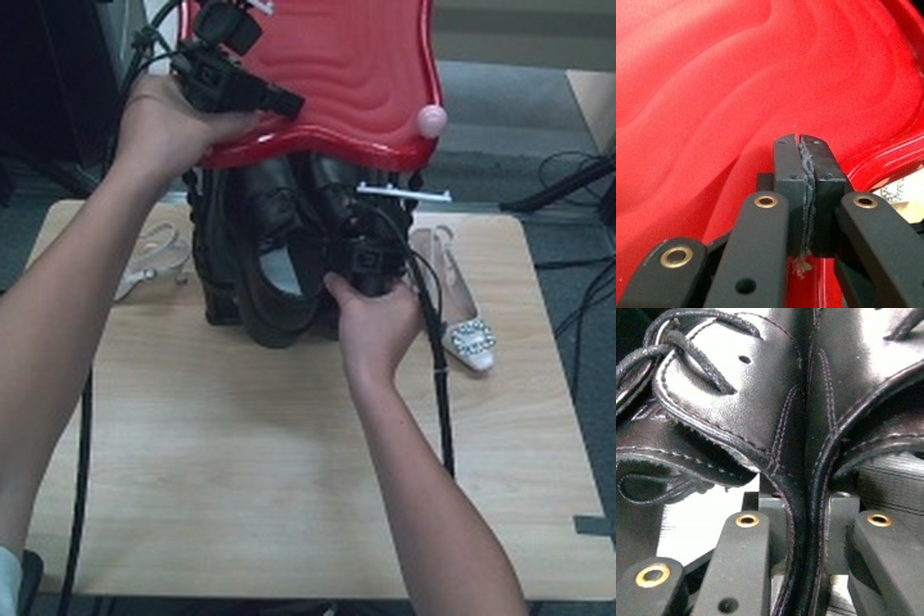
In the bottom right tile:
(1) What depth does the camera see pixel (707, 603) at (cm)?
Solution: Approximately 4.8 centimeters
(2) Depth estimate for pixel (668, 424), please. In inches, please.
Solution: Approximately 3.0 inches
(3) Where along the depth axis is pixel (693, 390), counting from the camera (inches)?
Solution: Approximately 2.9 inches
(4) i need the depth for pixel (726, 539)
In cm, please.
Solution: Approximately 6.6 centimeters
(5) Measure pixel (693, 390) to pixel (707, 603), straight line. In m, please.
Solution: Approximately 0.052 meters
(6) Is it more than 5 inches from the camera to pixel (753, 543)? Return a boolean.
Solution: False
